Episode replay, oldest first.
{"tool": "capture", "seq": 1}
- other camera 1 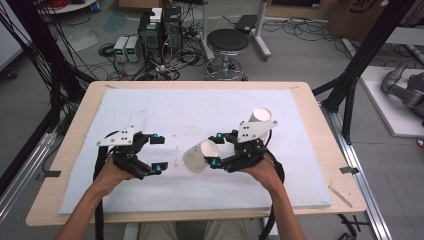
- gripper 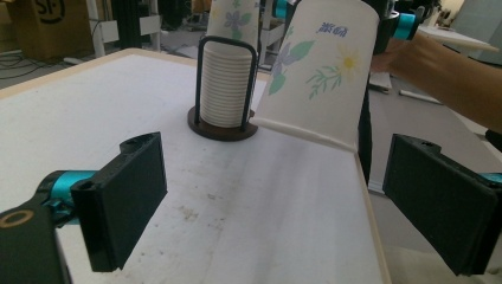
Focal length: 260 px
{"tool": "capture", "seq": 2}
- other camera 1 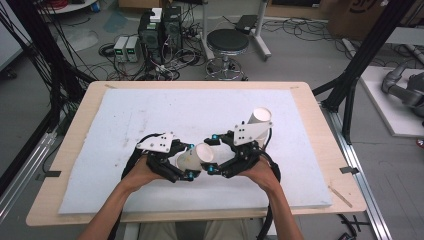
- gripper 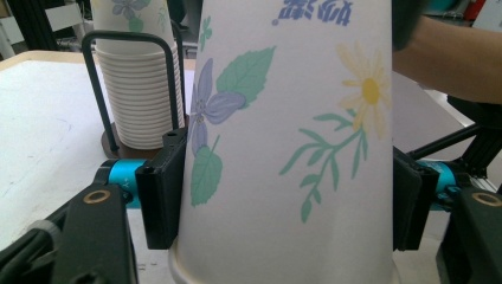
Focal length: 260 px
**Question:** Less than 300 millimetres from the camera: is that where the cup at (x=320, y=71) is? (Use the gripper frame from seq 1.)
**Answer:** yes

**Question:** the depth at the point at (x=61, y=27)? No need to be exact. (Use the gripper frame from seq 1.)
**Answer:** about 1934 millimetres

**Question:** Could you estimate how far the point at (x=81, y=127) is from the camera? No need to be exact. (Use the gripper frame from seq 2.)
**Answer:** about 315 millimetres

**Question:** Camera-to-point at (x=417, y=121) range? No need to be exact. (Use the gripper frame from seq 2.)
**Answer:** about 1539 millimetres

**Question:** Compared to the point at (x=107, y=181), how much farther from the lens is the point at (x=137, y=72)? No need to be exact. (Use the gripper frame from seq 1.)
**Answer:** about 463 millimetres

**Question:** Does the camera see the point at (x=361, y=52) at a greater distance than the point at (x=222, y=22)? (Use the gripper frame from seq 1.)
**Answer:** no

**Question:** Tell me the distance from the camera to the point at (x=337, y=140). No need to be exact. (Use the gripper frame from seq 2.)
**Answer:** about 61 millimetres

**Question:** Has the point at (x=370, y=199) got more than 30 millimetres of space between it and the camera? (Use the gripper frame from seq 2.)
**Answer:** yes

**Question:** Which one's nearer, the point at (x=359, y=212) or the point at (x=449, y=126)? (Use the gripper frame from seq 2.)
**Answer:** the point at (x=359, y=212)

